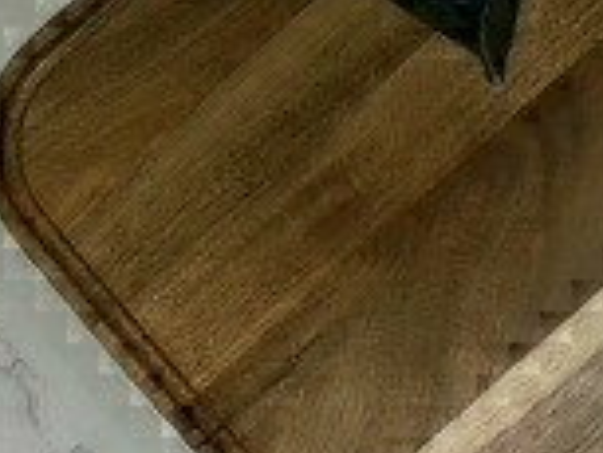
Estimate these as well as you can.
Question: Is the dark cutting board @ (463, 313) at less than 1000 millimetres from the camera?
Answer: yes

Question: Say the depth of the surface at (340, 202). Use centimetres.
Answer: It's about 47.8 centimetres away.

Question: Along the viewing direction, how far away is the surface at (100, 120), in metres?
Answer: Roughly 0.497 metres from the viewpoint.

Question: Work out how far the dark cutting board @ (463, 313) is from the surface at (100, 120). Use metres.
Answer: It's about 0.162 metres.

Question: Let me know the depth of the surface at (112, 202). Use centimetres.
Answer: I'd say 49.1 centimetres.

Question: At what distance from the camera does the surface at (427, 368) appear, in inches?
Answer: Looks like 18.2 inches.

